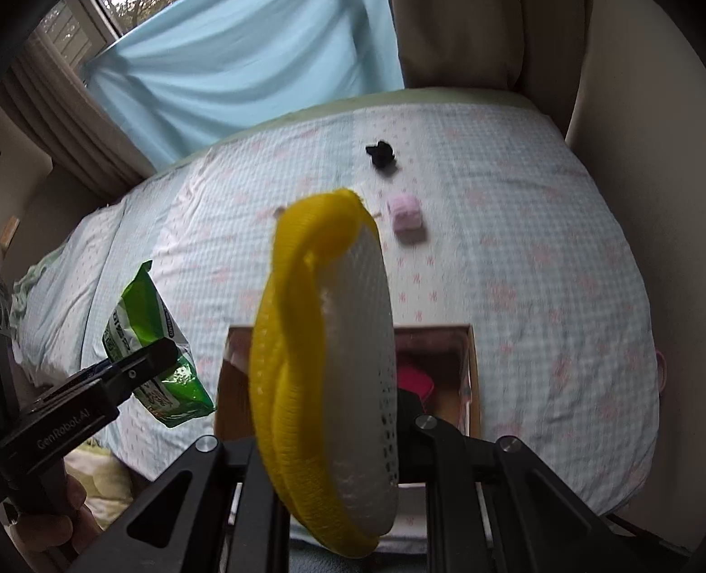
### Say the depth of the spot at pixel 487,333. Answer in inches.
14.2 in

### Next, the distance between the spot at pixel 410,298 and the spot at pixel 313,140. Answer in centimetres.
48.9 cm

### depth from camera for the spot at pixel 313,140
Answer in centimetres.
64.0 cm

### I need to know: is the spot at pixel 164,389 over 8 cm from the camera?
yep

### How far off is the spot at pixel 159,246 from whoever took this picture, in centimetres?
64.8 cm

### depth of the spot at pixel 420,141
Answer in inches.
21.7 in

